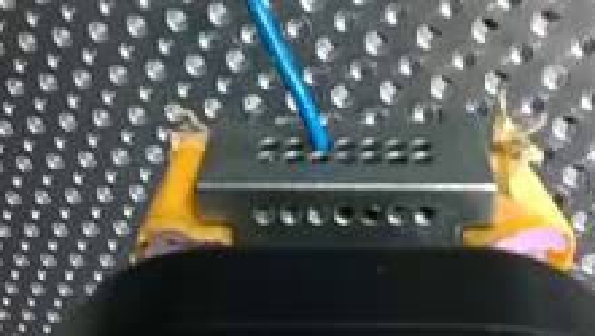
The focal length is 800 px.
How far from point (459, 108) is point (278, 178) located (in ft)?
0.586

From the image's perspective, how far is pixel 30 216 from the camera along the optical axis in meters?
0.430

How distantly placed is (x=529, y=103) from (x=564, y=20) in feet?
0.113

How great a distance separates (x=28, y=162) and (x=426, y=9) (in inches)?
9.17

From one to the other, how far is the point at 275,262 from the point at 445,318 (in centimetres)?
1.9

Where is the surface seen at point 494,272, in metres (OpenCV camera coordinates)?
(0.021, 0.011, 0.084)

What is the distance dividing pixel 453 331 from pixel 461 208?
41 millimetres

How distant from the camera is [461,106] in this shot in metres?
0.284

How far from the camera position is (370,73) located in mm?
292

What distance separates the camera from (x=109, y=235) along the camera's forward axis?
412 mm

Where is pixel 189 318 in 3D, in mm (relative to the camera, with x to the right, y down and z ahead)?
(-10, 15, 81)

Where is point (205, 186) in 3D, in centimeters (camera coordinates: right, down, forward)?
(-1.3, 0.3, 12.0)

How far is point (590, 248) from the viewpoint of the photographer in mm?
296

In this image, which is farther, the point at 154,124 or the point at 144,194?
the point at 144,194

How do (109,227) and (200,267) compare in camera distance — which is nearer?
(200,267)

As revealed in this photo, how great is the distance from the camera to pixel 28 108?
38.1 cm

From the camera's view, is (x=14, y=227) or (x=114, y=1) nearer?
(x=114, y=1)

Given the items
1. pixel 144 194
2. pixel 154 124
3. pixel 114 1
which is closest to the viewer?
pixel 114 1

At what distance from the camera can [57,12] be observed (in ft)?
1.109

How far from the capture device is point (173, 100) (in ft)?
1.116

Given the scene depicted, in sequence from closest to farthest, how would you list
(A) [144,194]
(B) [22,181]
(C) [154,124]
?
(C) [154,124] → (A) [144,194] → (B) [22,181]

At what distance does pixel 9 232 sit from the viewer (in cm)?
44.7
